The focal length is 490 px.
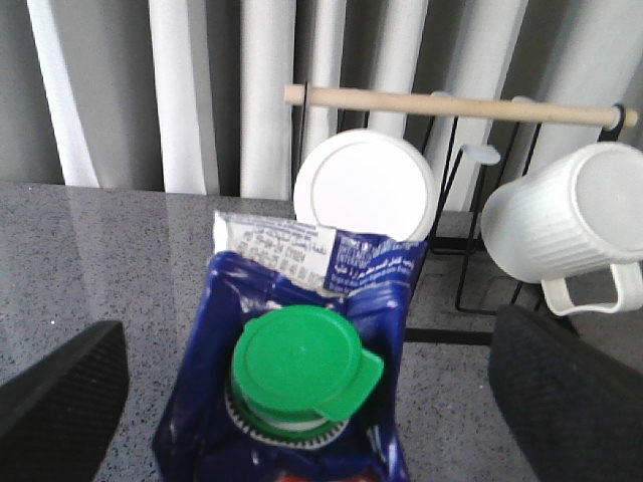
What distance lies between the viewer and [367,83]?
0.494 meters

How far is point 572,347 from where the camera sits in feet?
0.262

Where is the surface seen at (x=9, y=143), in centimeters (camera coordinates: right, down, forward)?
(-33.1, -8.0, 52.5)

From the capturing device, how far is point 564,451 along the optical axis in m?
0.078

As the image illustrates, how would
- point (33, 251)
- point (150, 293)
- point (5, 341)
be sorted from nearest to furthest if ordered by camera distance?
point (5, 341)
point (150, 293)
point (33, 251)

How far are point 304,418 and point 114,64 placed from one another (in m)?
0.466

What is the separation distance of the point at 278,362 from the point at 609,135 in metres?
0.340

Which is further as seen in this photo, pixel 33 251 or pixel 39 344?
pixel 33 251

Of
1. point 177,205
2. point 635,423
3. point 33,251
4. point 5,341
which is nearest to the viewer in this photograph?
point 635,423

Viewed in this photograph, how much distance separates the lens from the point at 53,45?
17.79 inches

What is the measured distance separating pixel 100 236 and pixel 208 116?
0.512 feet

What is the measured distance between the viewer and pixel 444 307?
0.410m

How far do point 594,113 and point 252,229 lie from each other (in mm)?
301

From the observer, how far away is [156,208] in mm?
515

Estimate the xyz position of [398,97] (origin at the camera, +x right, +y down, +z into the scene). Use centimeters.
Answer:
(5.3, -8.4, 34.1)

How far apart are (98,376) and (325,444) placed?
53mm

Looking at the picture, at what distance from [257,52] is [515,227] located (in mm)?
283

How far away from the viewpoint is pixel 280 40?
0.459 m

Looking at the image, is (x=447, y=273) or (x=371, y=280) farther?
(x=447, y=273)

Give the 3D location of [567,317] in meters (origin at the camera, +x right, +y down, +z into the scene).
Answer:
(0.201, 0.081, 0.407)

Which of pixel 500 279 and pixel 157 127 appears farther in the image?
pixel 157 127

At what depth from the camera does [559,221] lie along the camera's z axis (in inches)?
11.75

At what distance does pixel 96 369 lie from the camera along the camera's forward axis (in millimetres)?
84
